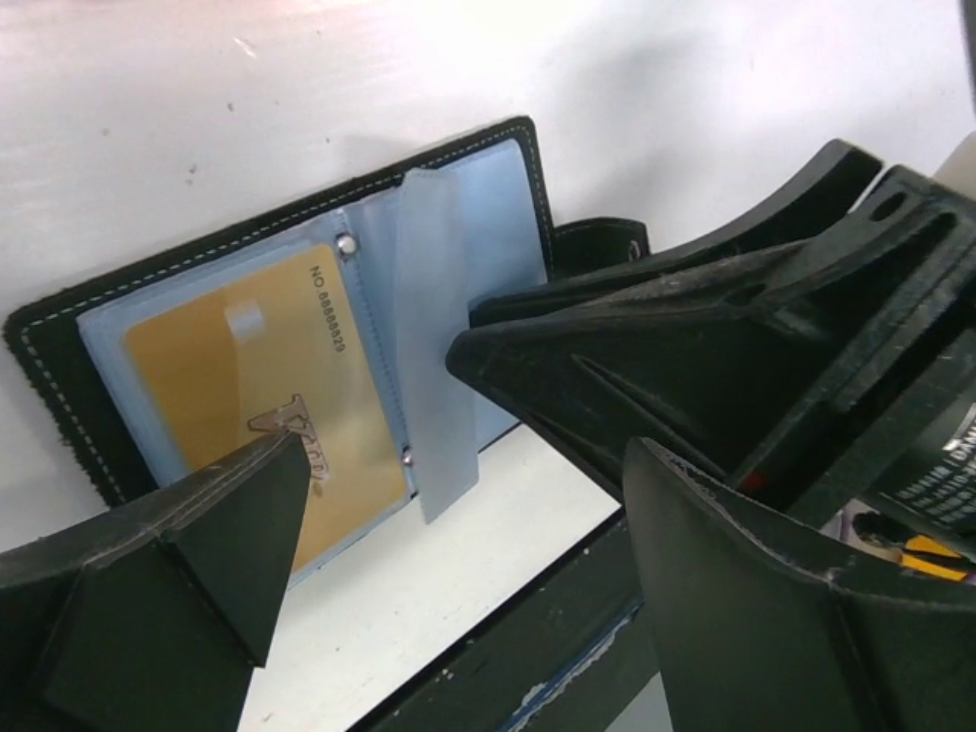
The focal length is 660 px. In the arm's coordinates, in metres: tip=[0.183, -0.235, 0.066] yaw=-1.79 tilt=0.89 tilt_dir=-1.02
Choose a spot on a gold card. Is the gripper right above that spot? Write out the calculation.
Gold card: at (247, 359)
Spot straight below the gripper: (346, 389)
Gap right in the image ≈ -0.028 m
Gap up in the image ≈ 0.014 m
Image right, in the arm's axes = (cos(yaw), sin(yaw)) = (cos(-1.79), sin(-1.79)) = (-0.217, -0.976)
Image up, in the arm's axes = (-sin(yaw), cos(yaw)) = (0.976, -0.217)
Move = gap right × image right + gap up × image up = -0.028 × (-0.217, -0.976) + 0.014 × (0.976, -0.217) = (0.020, 0.024) m
Target = tip + move = (0.183, -0.235) + (0.020, 0.024) = (0.203, -0.211) m
Distance to move = √(0.020² + 0.024²) = 0.031 m
Lined up (within 0.02 m)? 0.031 ≥ 0.02, so no
